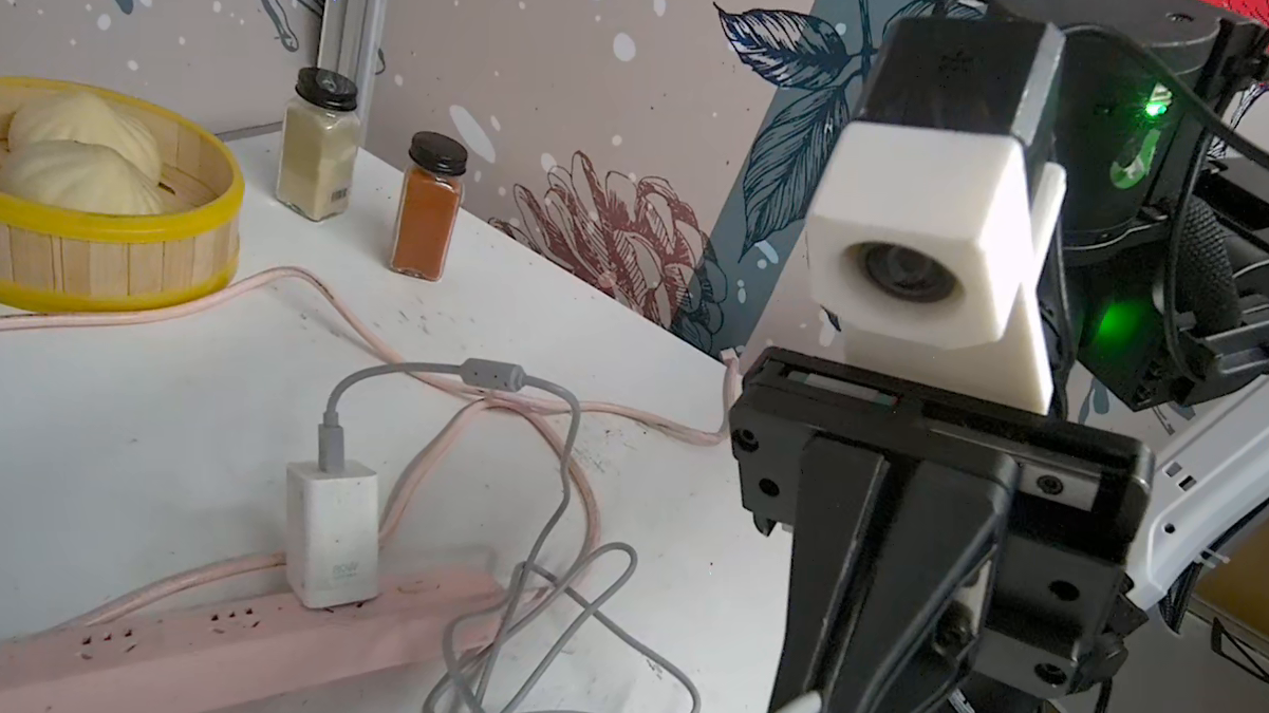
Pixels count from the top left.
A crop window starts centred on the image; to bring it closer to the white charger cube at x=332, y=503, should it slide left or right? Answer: left
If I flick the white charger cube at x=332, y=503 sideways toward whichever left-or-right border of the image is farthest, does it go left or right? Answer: right
